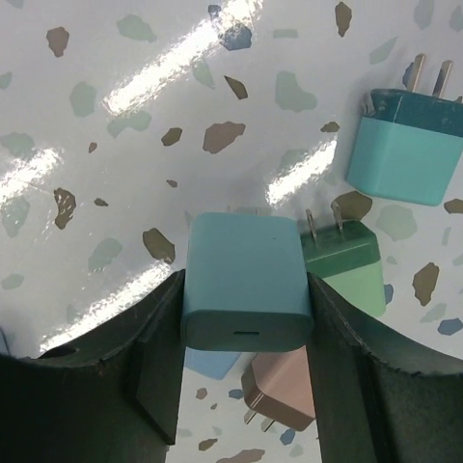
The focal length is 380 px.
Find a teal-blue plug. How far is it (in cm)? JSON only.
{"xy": [245, 280], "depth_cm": 12.6}
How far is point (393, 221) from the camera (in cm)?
19.8
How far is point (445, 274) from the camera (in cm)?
21.3
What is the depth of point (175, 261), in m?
0.191
